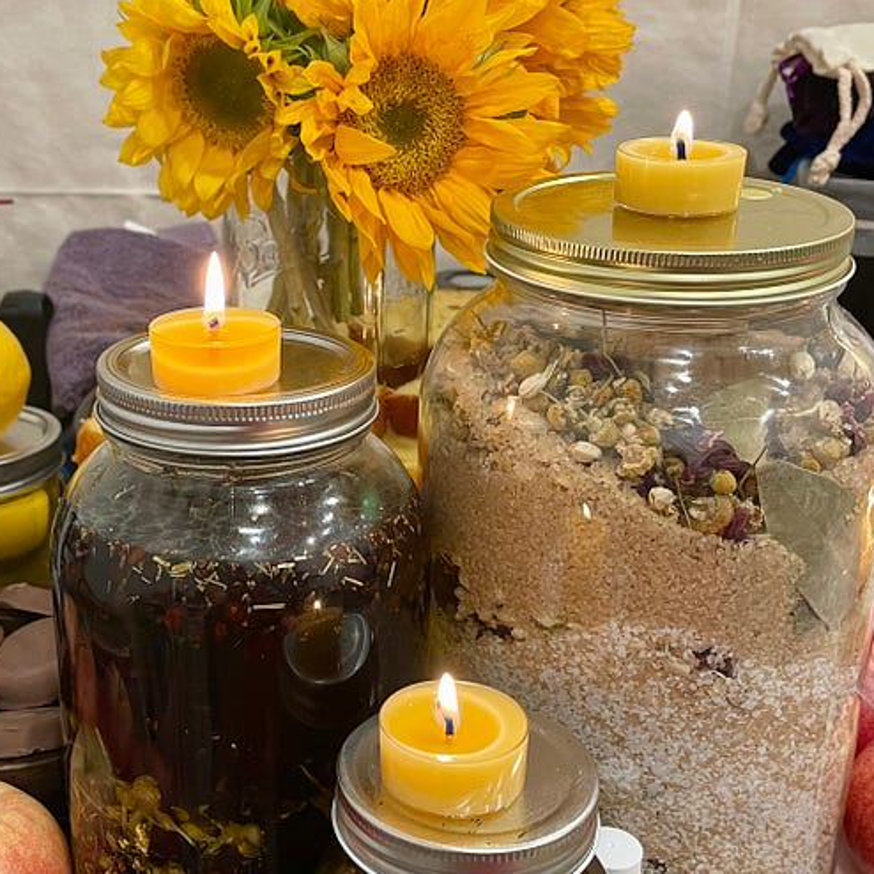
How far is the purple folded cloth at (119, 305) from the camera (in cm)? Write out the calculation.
Endpoints: (51, 393), (218, 238)
True size ≈ 19.3 cm
Size in pixels = √((218 - 51)² + (393 - 238)²) = 228 px
Focal length ≈ 1390 px
Distance = focal length × true size / size in pixels = 1390 × 19.3 / 228 = 117.7 cm
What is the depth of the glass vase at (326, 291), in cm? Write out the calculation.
Endpoints: (232, 211), (404, 384)
True size ≈ 13.6 cm
Size in pixels = √((404 - 232)² + (384 - 211)²) = 244 px
Distance = focal length × true size / size in pixels = 1390 × 13.6 / 244 = 77.5 cm
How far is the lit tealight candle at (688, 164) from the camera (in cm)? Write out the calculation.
Endpoints: (614, 164), (746, 164)
True size ≈ 5.7 cm
Size in pixels = 746 - 614 = 132 px
Distance = focal length × true size / size in pixels = 1390 × 5.7 / 132 = 60.0 cm
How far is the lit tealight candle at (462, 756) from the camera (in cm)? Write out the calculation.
Endpoints: (377, 741), (528, 741)
True size ≈ 5.7 cm
Size in pixels = 528 - 377 = 151 px
Distance = focal length × true size / size in pixels = 1390 × 5.7 / 151 = 52.5 cm
